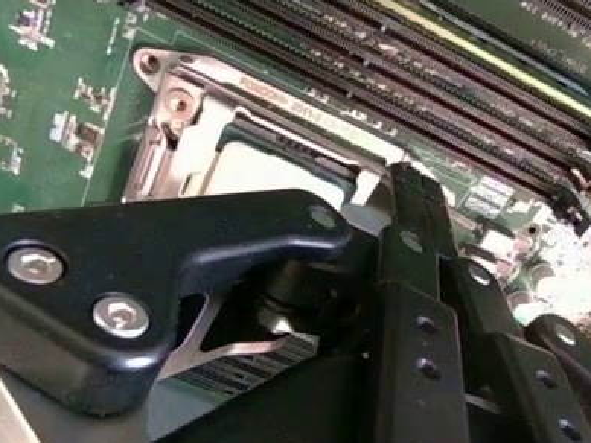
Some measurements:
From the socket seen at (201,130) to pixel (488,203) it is 3.5 inches.
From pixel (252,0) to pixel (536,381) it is 4.7 inches.
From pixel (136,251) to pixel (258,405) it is 1.1 inches.
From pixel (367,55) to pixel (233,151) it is 1.8 inches.
